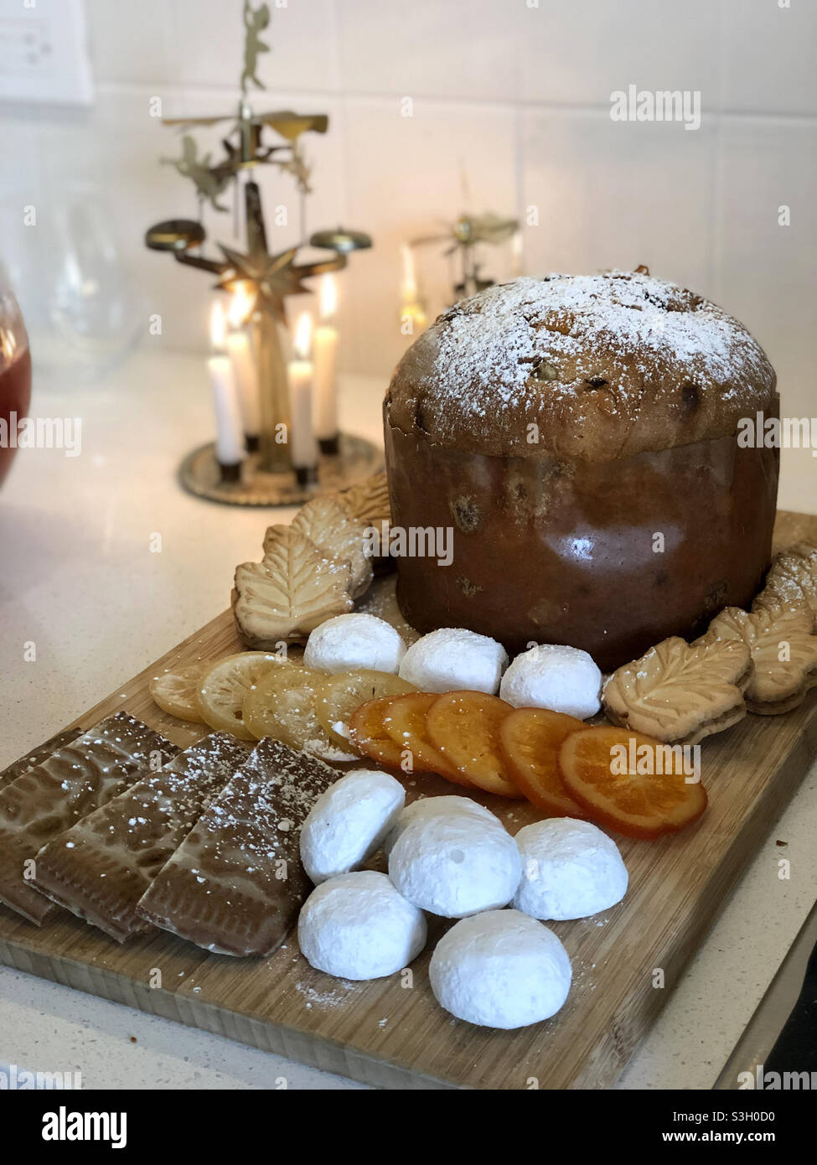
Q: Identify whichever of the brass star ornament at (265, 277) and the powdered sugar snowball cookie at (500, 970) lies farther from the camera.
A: the brass star ornament
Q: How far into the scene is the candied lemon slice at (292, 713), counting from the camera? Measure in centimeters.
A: 78.2 cm
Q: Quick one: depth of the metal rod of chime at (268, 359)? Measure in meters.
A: 1.097 m
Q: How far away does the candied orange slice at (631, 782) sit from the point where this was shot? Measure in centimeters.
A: 73.1 cm
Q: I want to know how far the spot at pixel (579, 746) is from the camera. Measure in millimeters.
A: 738 mm
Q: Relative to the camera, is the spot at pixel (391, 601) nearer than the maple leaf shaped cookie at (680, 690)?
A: no
